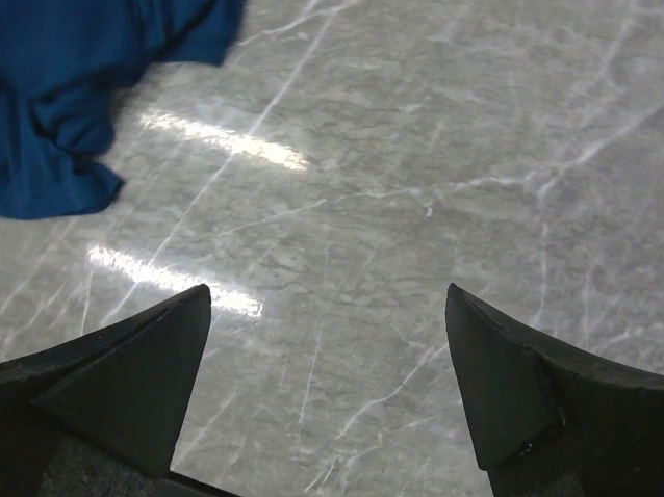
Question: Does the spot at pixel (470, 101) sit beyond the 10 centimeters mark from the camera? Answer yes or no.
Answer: Yes.

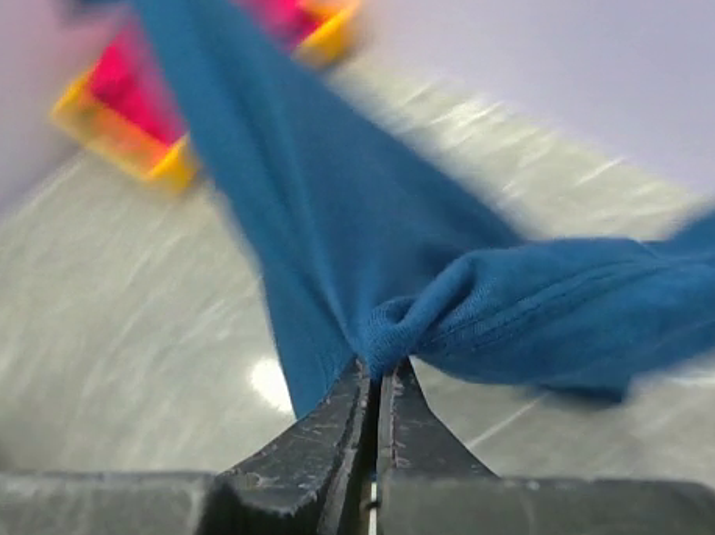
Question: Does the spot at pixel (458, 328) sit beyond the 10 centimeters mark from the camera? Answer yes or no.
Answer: Yes.

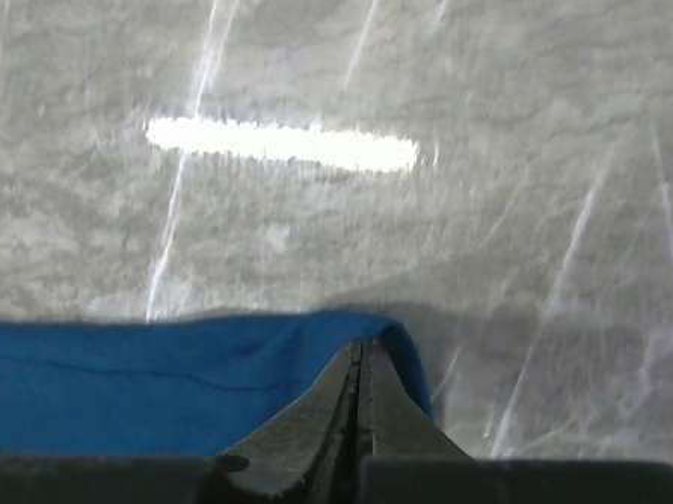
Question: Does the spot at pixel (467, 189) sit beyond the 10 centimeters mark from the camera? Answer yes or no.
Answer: Yes.

